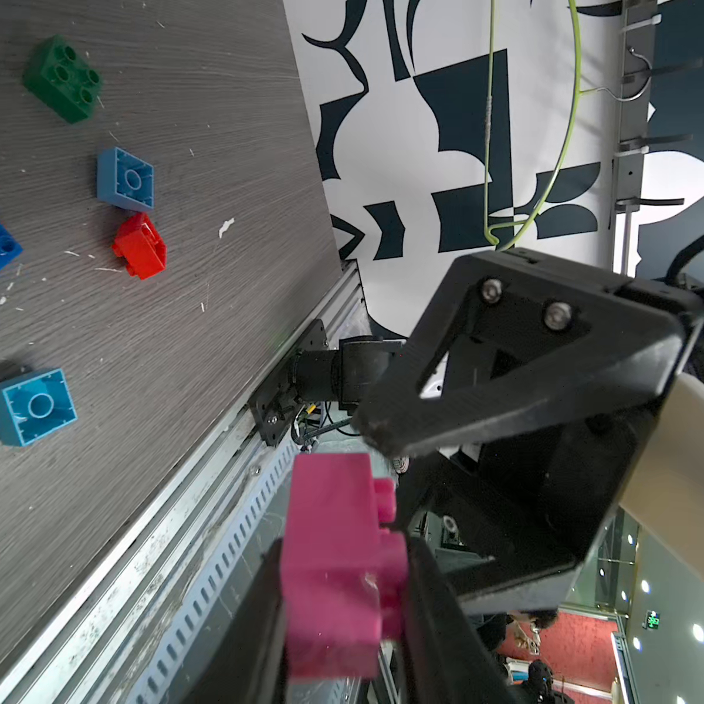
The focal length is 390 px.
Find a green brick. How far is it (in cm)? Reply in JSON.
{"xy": [58, 79], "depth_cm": 23.9}
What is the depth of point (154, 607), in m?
0.308
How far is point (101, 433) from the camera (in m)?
0.278
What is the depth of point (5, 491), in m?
0.224
